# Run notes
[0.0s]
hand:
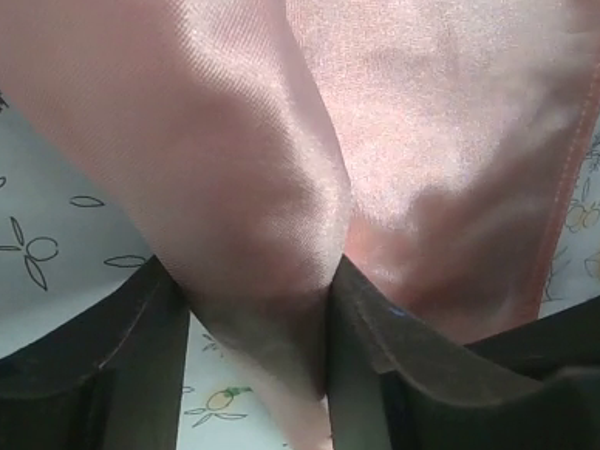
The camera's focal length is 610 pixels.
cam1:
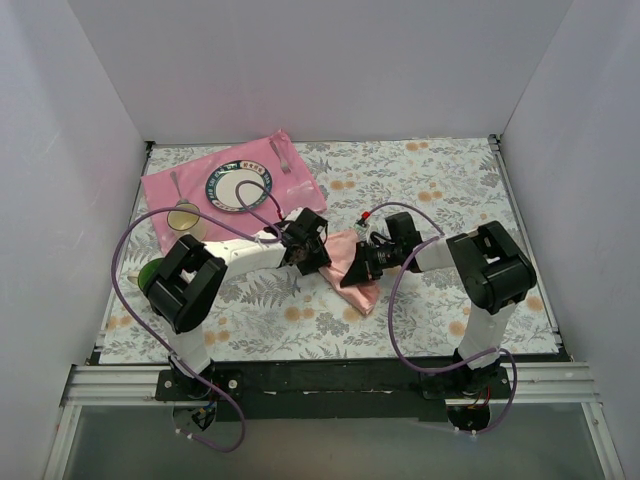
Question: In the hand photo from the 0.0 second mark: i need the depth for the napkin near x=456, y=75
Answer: The napkin near x=456, y=75 sits 16.2cm from the camera.

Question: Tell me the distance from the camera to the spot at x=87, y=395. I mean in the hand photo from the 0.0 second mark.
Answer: Relative to the camera, the spot at x=87, y=395 sits at a depth of 6.4cm.

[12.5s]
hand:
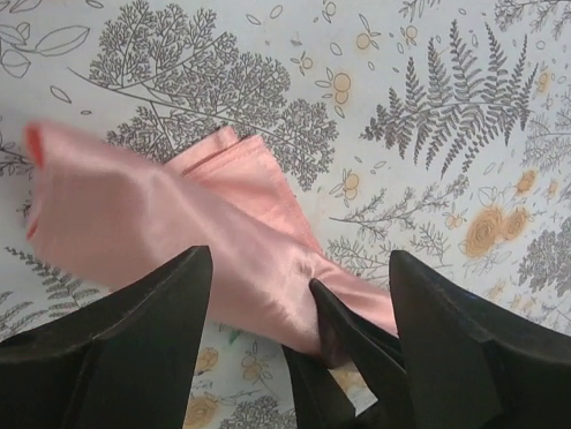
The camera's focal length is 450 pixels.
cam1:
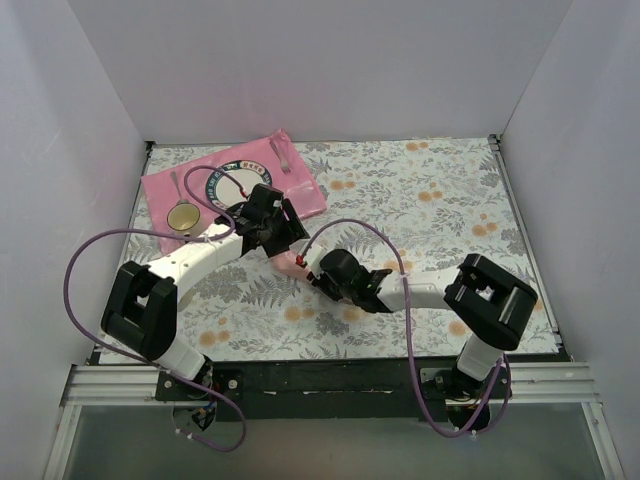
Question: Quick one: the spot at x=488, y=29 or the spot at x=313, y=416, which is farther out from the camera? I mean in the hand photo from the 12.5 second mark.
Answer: Out of the spot at x=313, y=416 and the spot at x=488, y=29, the one further from the camera is the spot at x=488, y=29.

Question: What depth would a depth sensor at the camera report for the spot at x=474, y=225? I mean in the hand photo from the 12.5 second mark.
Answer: Relative to the camera, the spot at x=474, y=225 sits at a depth of 34.8cm.

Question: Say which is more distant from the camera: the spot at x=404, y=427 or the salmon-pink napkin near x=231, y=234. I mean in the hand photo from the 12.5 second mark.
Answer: Between the spot at x=404, y=427 and the salmon-pink napkin near x=231, y=234, the greater distance from the camera belongs to the salmon-pink napkin near x=231, y=234.

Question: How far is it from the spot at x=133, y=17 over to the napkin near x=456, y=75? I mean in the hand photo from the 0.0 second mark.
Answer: Straight-line distance, the spot at x=133, y=17 to the napkin near x=456, y=75: 9.7cm.

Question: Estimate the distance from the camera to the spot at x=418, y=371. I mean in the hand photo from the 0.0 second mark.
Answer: Looking through the camera, the spot at x=418, y=371 is about 7.8cm away.

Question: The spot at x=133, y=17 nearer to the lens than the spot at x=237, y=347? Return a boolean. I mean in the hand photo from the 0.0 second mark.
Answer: true

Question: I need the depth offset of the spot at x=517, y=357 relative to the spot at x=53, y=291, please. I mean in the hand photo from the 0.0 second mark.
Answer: Depth-wise, the spot at x=517, y=357 exceeds the spot at x=53, y=291 by 3.5cm.

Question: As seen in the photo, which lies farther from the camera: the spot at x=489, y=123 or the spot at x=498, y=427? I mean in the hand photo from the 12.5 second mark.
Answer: When the spot at x=489, y=123 and the spot at x=498, y=427 are compared by camera distance, the farther is the spot at x=489, y=123.

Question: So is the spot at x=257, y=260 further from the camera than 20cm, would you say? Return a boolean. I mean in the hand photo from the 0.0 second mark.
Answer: false

